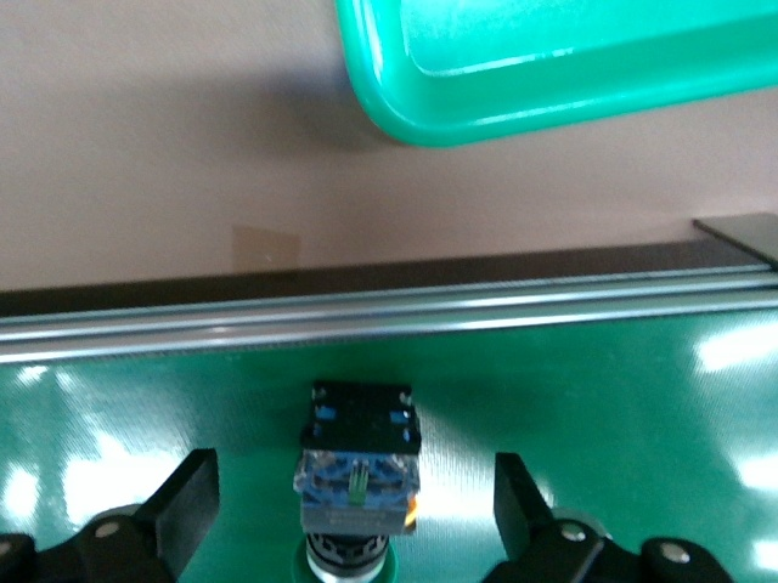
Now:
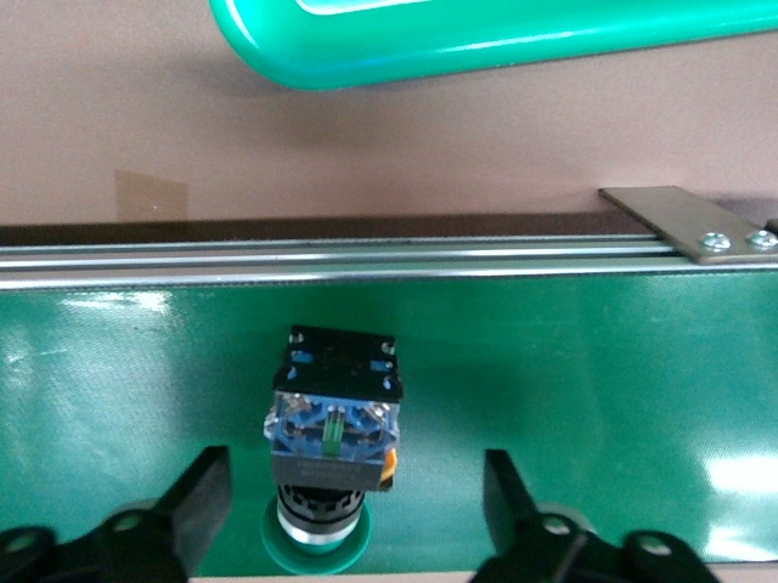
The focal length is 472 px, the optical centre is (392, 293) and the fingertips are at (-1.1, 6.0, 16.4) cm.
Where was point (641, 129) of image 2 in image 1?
[736, 162]
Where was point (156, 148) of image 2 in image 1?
[270, 205]
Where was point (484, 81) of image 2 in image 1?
[583, 130]
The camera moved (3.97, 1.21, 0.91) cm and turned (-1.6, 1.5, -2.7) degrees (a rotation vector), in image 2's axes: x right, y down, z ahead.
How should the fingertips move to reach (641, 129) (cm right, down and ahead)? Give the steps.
Same point in image 1: (736, 162)
Lens distortion: small
Without the rotation = (736, 162) rotated by (1.6, -1.5, 2.7) degrees = (726, 166)
Shift in x = 726 - 641 = 85 px
Pixels from centre = 726 - 392 = 334 px
Depth = (focal length * move right - pixels from centre * move ahead) / shift = (472 * 3.97 - 334 * 0.91) / 85 = (1873.84 - 303.94) / 85 = 1569.9 / 85 = 18.5 cm
Right of the camera ≈ 9.9 cm
Down from the camera ≈ -6.5 cm
From the fingertips = (right, down, depth) - fingertips = (9.9, -6.5, 18.5) - (-1.1, 6.0, 16.4) = (11.0, -12.5, 2.1) cm
Between the fingers? no
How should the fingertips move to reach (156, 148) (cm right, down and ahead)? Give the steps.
Same point in image 1: (270, 205)
Lens distortion: small
Without the rotation = (270, 205) rotated by (1.6, -1.5, 2.7) degrees = (261, 185)
Shift in x = 261 - 156 = 105 px
Pixels from centre = 261 - 392 = -131 px
Depth = (focal length * move right - pixels from centre * move ahead) / shift = (472 * 3.97 - (-131) * 0.91) / 105 = (1873.84 - (-119.21)) / 105 = 1993.05 / 105 = 19.0 cm
Right of the camera = (x - centre x) * depth / focal length = (156 - 392) * 19.0 / 472 = -9.5 cm
Down from the camera = (y - centre y) * depth / focal length = (148 - 293) * 19.0 / 472 = -5.8 cm
From the fingertips = (right, down, depth) - fingertips = (-9.5, -5.8, 19.0) - (-1.1, 6.0, 16.4) = (-8.4, -11.8, 2.6) cm
Between the fingers? no
